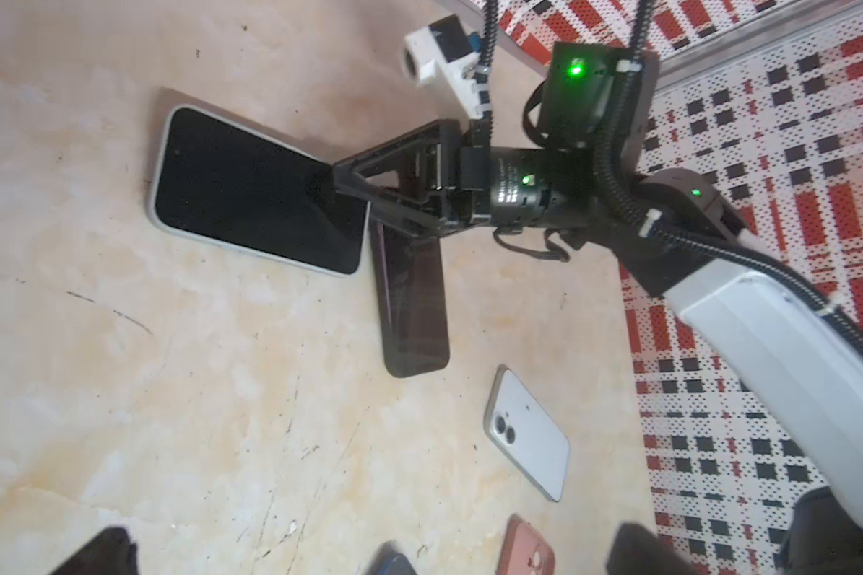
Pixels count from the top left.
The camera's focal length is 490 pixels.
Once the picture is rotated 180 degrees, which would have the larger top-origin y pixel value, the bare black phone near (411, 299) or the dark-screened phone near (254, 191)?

the dark-screened phone

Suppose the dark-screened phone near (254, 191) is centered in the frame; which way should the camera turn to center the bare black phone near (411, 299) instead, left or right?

right

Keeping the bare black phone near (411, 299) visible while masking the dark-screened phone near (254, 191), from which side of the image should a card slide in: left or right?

left

